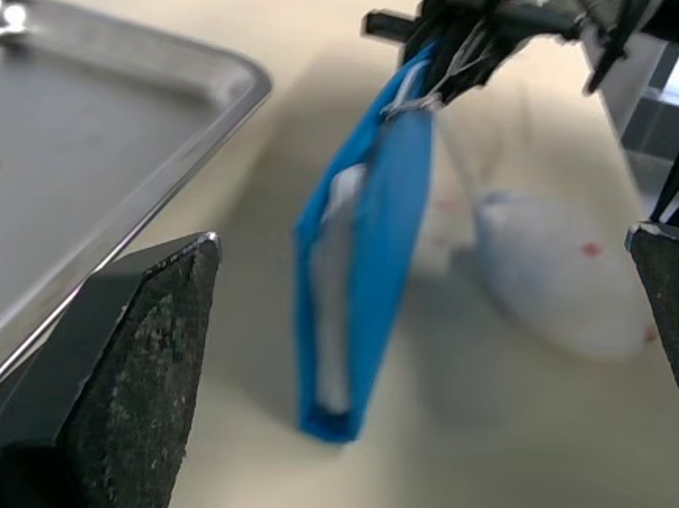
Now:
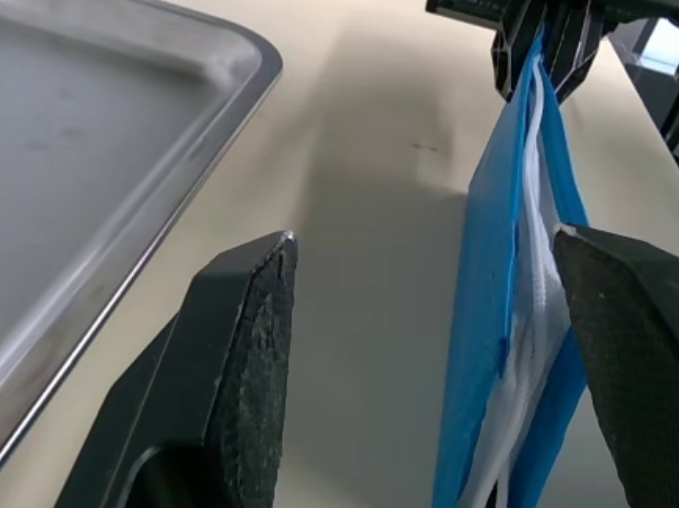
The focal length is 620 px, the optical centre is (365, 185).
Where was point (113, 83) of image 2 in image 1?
[130, 102]
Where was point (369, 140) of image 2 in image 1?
hidden
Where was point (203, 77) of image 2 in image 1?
[205, 97]
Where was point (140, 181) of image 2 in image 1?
[144, 177]
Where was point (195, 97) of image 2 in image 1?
[198, 114]
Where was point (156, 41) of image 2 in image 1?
[168, 68]
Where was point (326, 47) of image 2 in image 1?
[319, 74]
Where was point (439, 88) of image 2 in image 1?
hidden
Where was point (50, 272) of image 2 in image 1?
[67, 241]
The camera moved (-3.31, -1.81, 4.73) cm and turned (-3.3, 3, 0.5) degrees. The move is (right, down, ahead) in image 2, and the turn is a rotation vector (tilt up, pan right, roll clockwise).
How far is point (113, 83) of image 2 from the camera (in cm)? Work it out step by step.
Same point in image 1: (130, 102)
Lens distortion: small
Without the rotation = (130, 102) rotated by (3.3, -3, -0.5) degrees = (89, 65)
Disparity in x = 89 − 113 = -24 px
Pixels from centre = 89 − 365 = -276 px
Depth = (focal length × move right − pixels from centre × move ahead) / disparity = (620 × (-3.31) − (-276) × 4.73) / (-24) = (-2052.2 − (-1305.48)) / (-24) = -746.72 / (-24) = 31.1 cm
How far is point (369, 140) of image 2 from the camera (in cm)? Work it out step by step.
Same point in image 1: hidden, so can't triangulate
Estimated depth ≈ 30.9 cm
